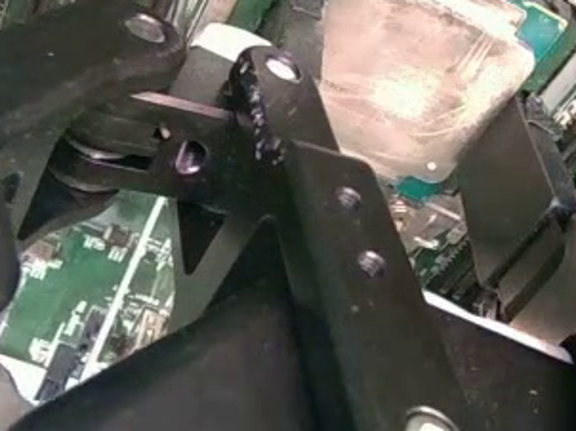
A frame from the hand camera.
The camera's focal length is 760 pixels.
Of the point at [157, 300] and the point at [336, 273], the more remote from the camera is the point at [157, 300].
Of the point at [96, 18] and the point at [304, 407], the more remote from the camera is the point at [96, 18].
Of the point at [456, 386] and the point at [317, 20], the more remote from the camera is the point at [317, 20].
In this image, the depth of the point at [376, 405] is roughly 6.4 centimeters.
